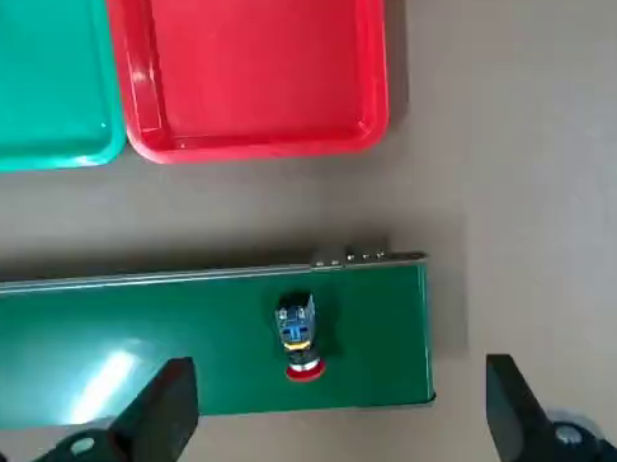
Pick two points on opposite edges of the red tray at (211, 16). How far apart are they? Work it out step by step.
Physical span ≈ 26.1 cm
Endpoints: (111, 22), (382, 7)
Span in pixels = √((382 − 111)² + (22 − 7)²) = 271 px
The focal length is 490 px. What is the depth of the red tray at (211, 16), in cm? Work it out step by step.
Distance from the camera = focal length × physical span / span in pixels = 490 × 26.1 / 271 = 47.2 cm
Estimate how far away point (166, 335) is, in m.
0.49
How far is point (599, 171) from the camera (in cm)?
52.5
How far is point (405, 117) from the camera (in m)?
0.51
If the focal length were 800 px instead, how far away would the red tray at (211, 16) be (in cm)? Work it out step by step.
Distance from the camera = focal length × physical span / span in pixels = 800 × 26.1 / 271 = 77.0 cm
